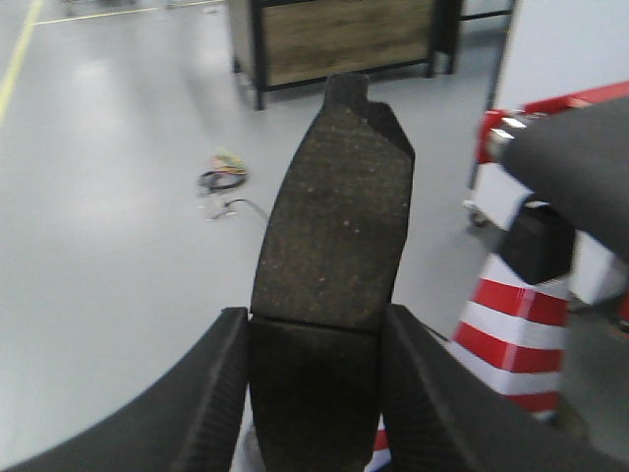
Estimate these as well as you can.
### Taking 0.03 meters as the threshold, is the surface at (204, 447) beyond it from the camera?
Yes.

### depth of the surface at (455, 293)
Depth: 1.52 meters.

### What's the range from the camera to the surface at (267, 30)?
Estimated at 2.44 meters.

